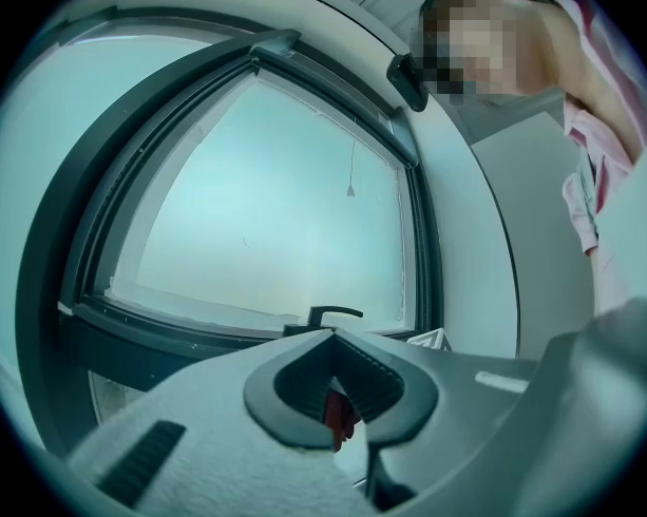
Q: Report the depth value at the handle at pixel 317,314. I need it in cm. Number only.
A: 30.8
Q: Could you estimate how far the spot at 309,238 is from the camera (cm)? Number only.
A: 36.9
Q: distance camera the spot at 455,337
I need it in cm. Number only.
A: 42.1
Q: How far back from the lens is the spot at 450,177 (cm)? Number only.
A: 54.9
